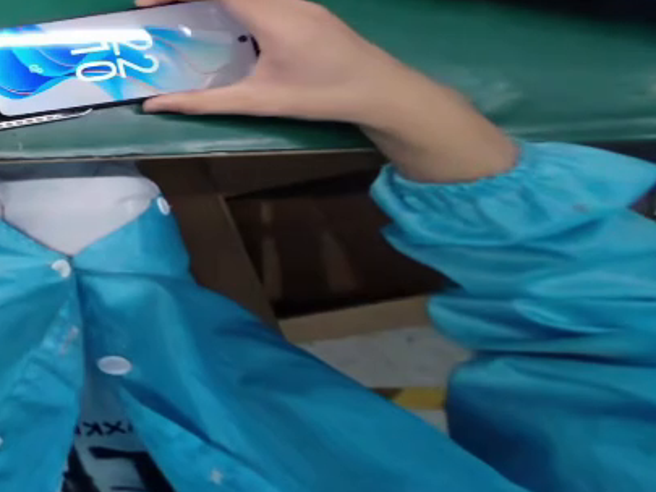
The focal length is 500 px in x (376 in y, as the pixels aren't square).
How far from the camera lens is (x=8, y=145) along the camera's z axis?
0.938 feet

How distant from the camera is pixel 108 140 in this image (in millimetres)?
313

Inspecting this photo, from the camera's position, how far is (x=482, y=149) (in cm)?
36.1

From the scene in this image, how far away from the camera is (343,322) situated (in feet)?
3.91

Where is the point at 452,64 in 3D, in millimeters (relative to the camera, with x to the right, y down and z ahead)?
(83, -145, 413)

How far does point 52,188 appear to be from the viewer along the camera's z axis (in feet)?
1.37

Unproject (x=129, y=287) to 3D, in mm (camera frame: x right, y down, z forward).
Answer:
(-112, 57, 417)

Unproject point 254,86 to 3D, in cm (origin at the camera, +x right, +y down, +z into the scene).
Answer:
(-1.5, -10.2, 30.5)

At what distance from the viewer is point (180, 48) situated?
1.017 feet

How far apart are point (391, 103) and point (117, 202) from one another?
22.2cm

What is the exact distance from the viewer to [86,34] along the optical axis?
275 millimetres

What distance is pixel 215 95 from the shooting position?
31.0cm

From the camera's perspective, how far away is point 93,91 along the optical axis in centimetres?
29.0
